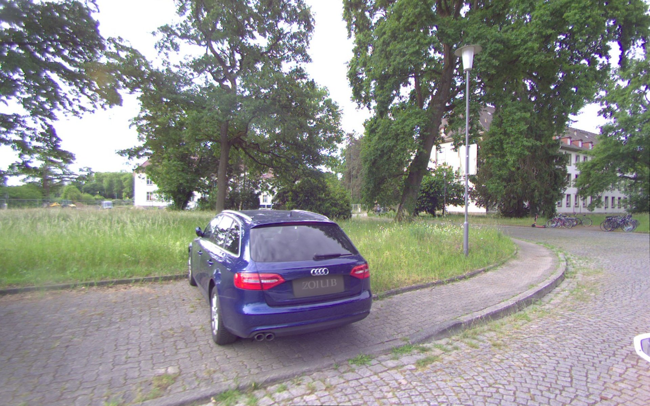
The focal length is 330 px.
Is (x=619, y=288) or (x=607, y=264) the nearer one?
(x=619, y=288)

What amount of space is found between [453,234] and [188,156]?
42028mm

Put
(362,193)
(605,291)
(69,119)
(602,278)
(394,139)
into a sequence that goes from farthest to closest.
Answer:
(69,119), (362,193), (394,139), (602,278), (605,291)

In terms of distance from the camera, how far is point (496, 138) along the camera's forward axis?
17.0 metres

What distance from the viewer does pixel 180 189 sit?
4581cm

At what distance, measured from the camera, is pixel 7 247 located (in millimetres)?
6494

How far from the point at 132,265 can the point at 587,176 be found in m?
49.0

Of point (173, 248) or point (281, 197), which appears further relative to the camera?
point (281, 197)

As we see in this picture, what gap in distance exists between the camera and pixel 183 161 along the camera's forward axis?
43942 millimetres

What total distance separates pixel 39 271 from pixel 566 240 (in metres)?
19.1

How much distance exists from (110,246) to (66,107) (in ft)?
86.5

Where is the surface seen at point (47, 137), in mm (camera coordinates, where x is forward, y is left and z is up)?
(22535, 18909, 4408)

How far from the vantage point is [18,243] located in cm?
658

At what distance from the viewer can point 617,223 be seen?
24.0m

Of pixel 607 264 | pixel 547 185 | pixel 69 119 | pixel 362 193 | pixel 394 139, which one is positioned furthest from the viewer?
pixel 547 185

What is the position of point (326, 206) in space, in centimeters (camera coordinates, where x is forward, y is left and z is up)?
(2668, 5, -8)

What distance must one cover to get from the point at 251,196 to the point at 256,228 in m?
40.6

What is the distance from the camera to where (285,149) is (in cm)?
2707

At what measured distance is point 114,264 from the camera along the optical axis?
6.91m

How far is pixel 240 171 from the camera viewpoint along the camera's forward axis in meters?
44.9

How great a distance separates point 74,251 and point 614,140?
182ft

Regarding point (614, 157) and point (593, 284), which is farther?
point (614, 157)

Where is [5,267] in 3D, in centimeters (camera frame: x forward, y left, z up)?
(604, 584, -108)
